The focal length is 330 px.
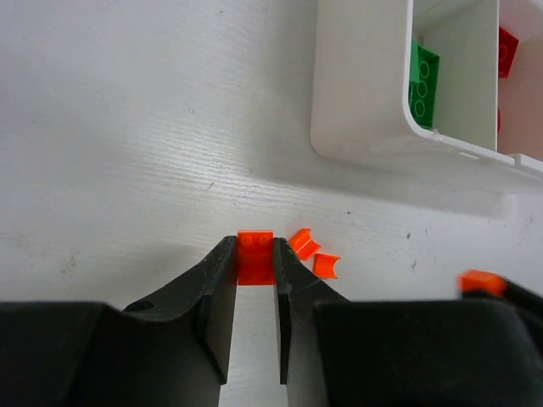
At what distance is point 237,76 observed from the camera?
20.9 centimetres

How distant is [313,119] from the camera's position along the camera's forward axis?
0.23 meters

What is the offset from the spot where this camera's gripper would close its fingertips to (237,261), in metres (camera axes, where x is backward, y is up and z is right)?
(0.003, -0.007, -0.010)

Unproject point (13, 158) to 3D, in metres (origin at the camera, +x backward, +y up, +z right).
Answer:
(-0.153, 0.023, -0.121)

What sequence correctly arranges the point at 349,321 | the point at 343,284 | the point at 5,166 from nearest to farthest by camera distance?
the point at 349,321 < the point at 5,166 < the point at 343,284

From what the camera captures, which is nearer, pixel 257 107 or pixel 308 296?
pixel 308 296

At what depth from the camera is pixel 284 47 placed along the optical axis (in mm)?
227

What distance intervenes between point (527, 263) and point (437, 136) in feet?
1.08

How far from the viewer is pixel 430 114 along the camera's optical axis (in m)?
0.27

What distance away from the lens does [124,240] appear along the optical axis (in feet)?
0.57

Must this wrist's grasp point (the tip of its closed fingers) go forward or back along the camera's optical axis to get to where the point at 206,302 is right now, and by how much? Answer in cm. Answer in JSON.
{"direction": "back", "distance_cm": 7.2}

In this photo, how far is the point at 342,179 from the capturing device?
0.818 ft

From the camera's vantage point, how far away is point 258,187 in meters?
0.21

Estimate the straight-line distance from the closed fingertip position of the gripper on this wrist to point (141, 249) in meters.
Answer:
0.07

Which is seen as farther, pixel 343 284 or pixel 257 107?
pixel 343 284

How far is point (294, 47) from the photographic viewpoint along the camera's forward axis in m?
0.23

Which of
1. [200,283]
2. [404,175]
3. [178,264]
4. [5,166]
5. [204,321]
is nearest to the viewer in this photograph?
[204,321]

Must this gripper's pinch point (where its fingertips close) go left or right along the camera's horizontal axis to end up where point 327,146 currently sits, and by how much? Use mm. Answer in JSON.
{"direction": "right", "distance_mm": 41}

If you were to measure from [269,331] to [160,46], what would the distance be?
18.5 centimetres

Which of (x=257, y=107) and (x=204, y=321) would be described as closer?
(x=204, y=321)

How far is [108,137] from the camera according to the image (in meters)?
0.17

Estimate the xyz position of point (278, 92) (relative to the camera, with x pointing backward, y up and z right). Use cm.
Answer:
(-22.4, 7.8, 0.4)

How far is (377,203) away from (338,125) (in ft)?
0.30

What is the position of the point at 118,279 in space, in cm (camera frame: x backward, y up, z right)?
(-17.2, -3.7, -8.1)

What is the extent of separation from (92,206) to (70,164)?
0.074ft

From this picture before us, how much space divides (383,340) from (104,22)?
205 mm

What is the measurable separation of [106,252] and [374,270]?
0.19m
